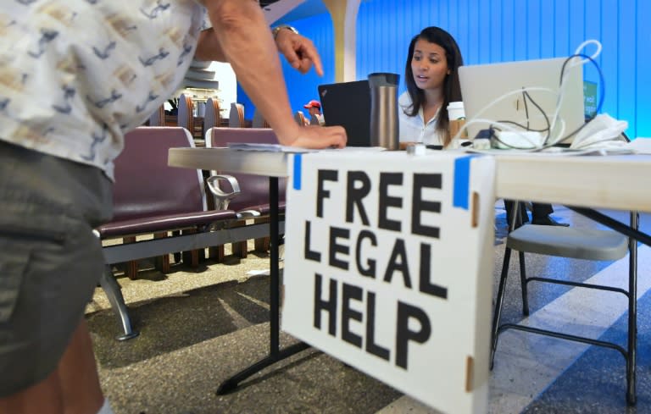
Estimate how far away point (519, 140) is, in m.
0.93
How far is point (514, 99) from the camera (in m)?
1.37
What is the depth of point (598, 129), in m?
0.97
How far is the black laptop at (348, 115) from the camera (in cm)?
152.9
